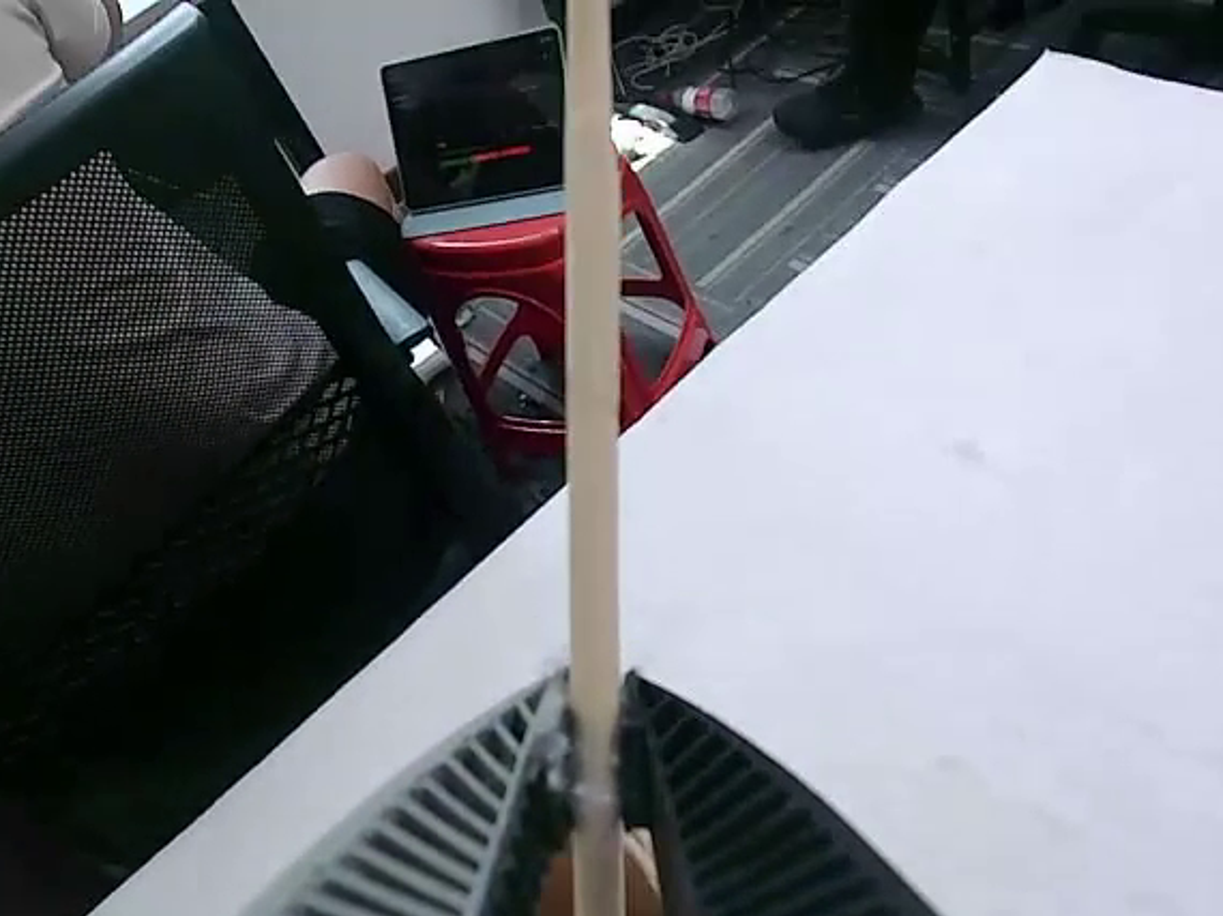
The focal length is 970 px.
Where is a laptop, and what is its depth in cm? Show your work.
Location: (475, 119)
Edges: (468, 46), (490, 201)
Apparent size = sqrt((490 - 468)**2 + (201 - 46)**2) = 157 px
Real size ~ 21.1 cm
Depth = focal length * real size / apparent size = 970 * 21.1 / 157 = 130.4 cm
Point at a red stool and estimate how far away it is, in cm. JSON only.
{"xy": [513, 252], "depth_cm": 127.6}
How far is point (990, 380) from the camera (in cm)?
49.3
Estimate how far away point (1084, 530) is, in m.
0.428
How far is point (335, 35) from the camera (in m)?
2.127
